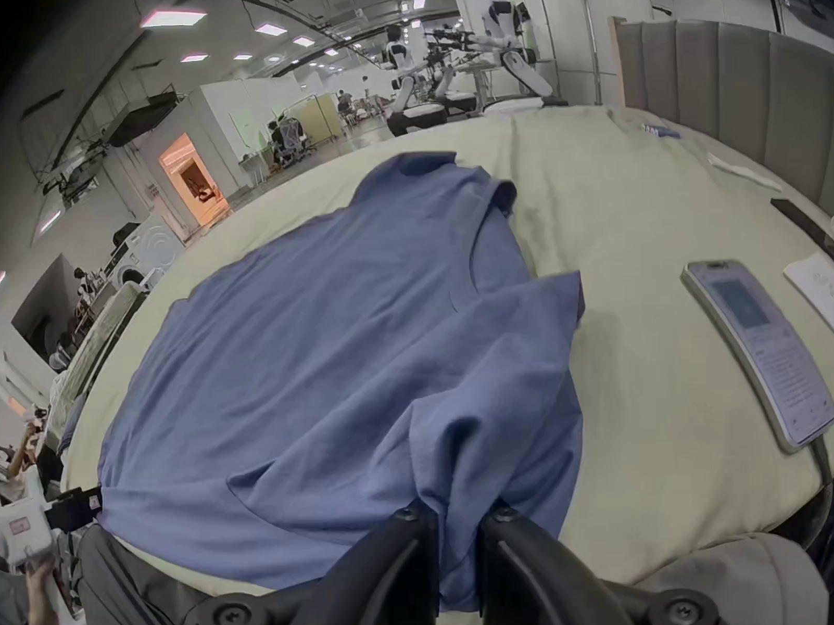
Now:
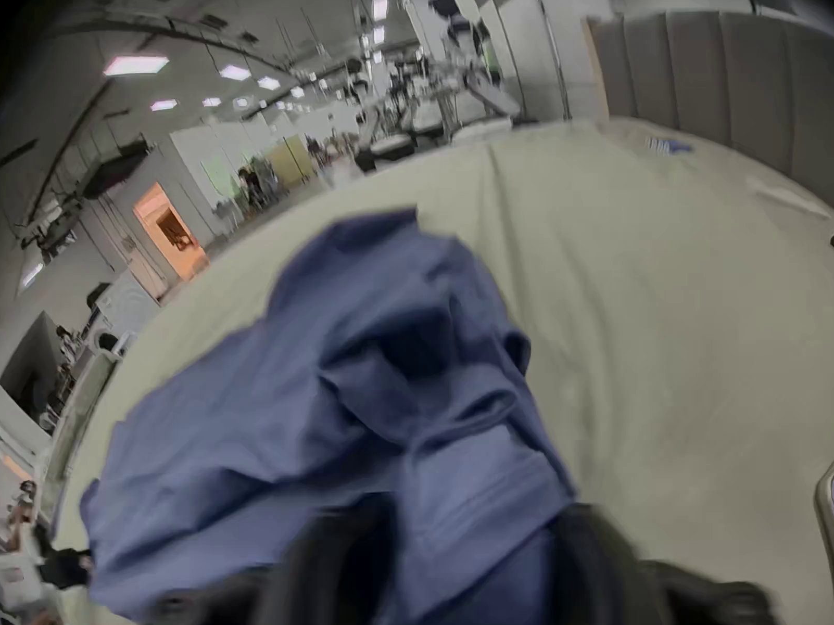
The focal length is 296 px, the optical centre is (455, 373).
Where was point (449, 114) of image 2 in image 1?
[483, 88]
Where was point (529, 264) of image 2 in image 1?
[525, 181]
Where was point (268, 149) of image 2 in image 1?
[298, 106]
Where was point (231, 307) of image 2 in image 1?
[306, 209]
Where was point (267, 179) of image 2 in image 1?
[291, 139]
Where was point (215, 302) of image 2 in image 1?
[283, 211]
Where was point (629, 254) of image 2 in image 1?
[586, 179]
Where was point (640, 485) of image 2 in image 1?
[564, 244]
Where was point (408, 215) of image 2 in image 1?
[452, 156]
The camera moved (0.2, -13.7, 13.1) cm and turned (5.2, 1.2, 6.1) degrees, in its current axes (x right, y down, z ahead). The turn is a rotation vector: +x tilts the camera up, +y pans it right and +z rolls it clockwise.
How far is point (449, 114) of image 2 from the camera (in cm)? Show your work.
In image 1: (483, 88)
Lens distortion: too large to triangulate
Estimated depth ≈ 301.4 cm
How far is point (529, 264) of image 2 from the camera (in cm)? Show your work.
In image 1: (525, 181)
Lens distortion: too large to triangulate
Estimated depth ≈ 19.7 cm
